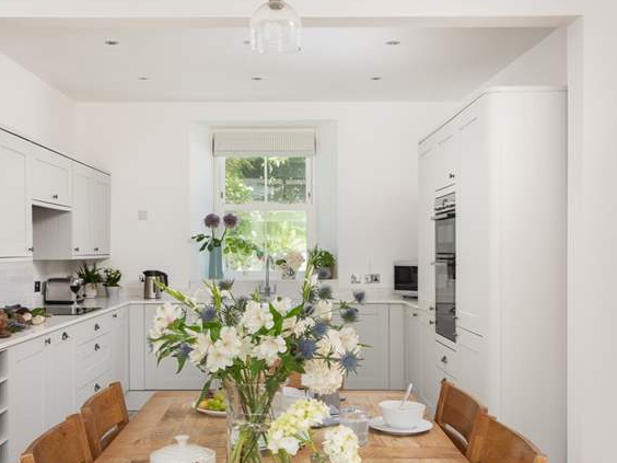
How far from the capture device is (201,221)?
6.58 m

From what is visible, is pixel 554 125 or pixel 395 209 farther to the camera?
pixel 395 209

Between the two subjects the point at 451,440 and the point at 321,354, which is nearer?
the point at 321,354

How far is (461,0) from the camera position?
3350 millimetres

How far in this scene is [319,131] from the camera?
21.8ft

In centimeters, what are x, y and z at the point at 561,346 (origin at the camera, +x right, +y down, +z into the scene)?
(125, 57, 366)

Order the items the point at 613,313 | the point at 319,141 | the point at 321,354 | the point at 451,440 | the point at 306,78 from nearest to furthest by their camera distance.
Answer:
the point at 321,354 → the point at 451,440 → the point at 613,313 → the point at 306,78 → the point at 319,141

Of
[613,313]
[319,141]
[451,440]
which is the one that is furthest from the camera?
[319,141]

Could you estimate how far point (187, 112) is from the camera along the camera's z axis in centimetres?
637

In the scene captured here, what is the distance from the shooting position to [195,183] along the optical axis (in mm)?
6383

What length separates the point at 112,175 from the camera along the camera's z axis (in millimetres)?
6354

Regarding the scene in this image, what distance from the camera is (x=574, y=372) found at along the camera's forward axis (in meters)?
3.40

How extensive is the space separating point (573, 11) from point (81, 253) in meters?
3.73

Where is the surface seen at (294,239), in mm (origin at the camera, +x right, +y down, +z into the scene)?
(-134, 74, 6814)

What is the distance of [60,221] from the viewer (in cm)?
521

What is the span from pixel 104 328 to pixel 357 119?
2.80 metres

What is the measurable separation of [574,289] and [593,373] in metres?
0.39

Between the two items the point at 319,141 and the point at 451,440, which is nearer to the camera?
the point at 451,440

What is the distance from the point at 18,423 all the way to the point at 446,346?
2.42 metres

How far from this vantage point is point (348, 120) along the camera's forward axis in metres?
6.38

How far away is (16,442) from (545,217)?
2806 millimetres

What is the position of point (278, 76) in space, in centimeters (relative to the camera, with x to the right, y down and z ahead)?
(-22, -113, 535)

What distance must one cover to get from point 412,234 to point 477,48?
2.08 meters
